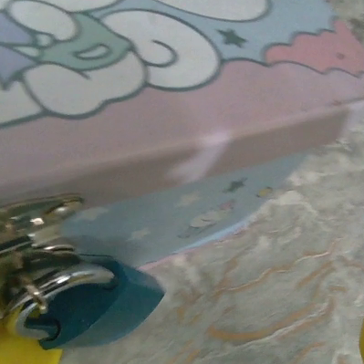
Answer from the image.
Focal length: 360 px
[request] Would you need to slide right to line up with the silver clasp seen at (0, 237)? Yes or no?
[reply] No.
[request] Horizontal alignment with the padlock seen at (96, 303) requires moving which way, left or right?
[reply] Looks like left.
